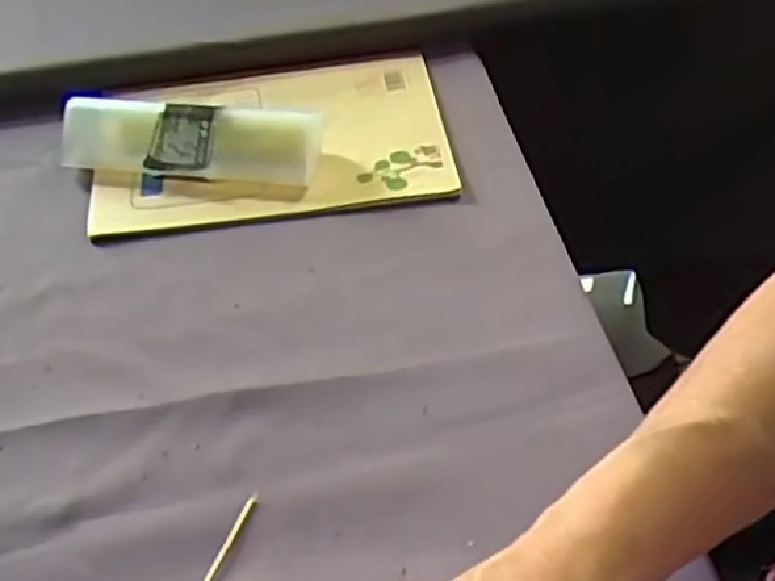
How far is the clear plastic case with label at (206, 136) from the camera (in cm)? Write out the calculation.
Edge pixels: (62, 133), (320, 151)
True size ≈ 14.9 cm
Apparent size = sqrt((320 - 62)^2 + (151 - 133)^2) = 259 px
Focal length ≈ 880 px
Depth = focal length * true size / apparent size = 880 * 14.9 / 259 = 50.6 cm
